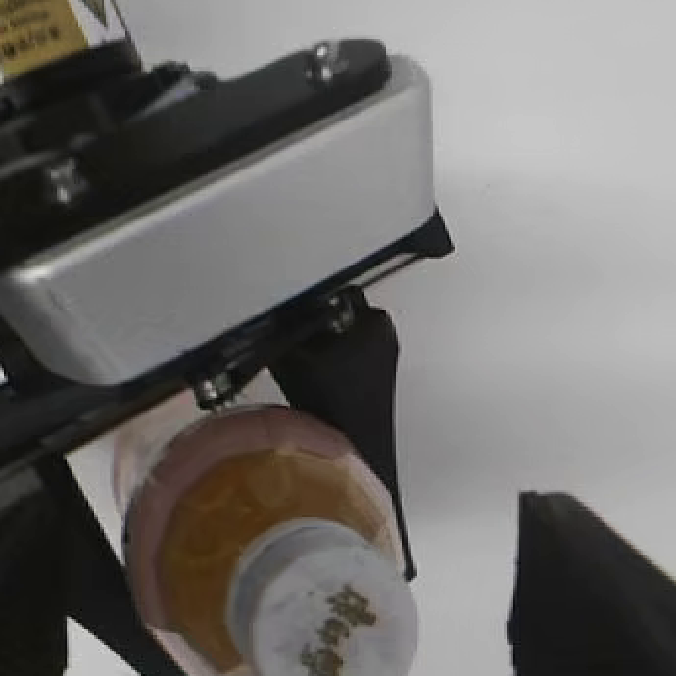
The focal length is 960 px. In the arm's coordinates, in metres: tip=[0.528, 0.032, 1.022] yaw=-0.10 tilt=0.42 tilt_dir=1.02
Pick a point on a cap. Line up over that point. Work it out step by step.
Cap: pixel (322, 643)
Where the gripper would land: (212, 467)
Error right in the image: about 0.012 m
Error up in the image: about -0.022 m
Image right, in the arm's axes = (cos(yaw), sin(yaw)) = (cos(-0.10), sin(-0.10)) = (0.995, -0.100)
Image up, in the arm's axes = (-sin(yaw), cos(yaw)) = (0.100, 0.995)
Move = error right * image right + error up * image up = 0.012 * (0.995, -0.100) + (-0.022) * (0.100, 0.995) = (0.010, -0.023) m
Goal = tip + move = (0.528, 0.032) + (0.010, -0.023) = (0.538, 0.009) m
Distance to move = sqrt(0.010^2 + (-0.023)^2) = 0.025 m
Lined up already (within 0.02 m)? 0.025 >= 0.02, so no
